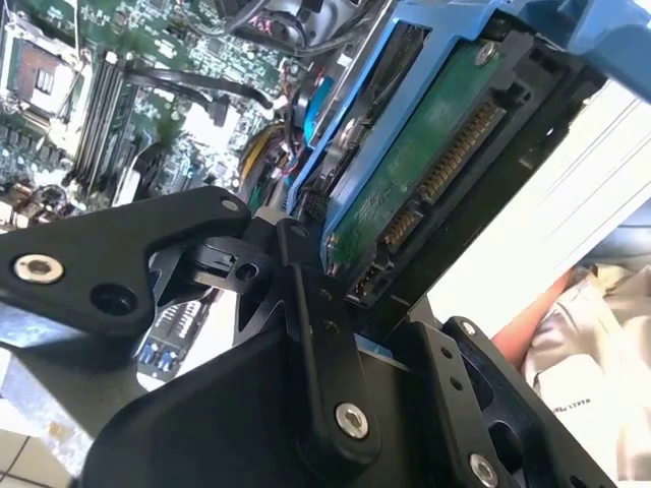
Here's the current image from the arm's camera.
1. which is deeper the point at (629, 358) or the point at (417, 356)
point at (629, 358)
2. Estimate how far from the lens the disk at (458, 153) is. In mm, please.
87
3. Tell which is farther away: the point at (346, 262) or the point at (85, 251).
point at (346, 262)
